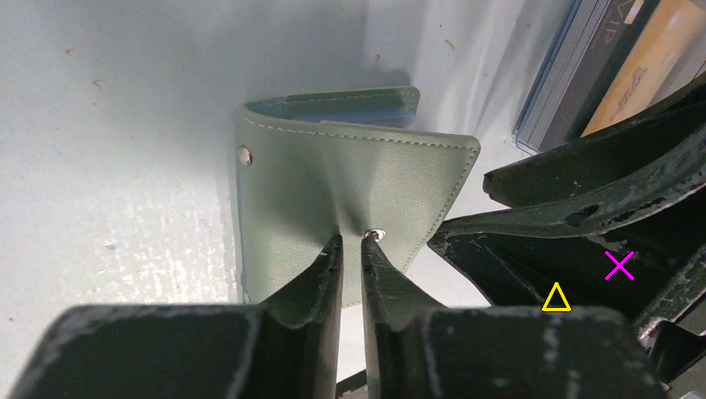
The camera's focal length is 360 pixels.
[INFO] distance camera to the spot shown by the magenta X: 0.100m
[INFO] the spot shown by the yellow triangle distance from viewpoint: 0.119m
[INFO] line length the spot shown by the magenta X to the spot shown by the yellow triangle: 0.025m
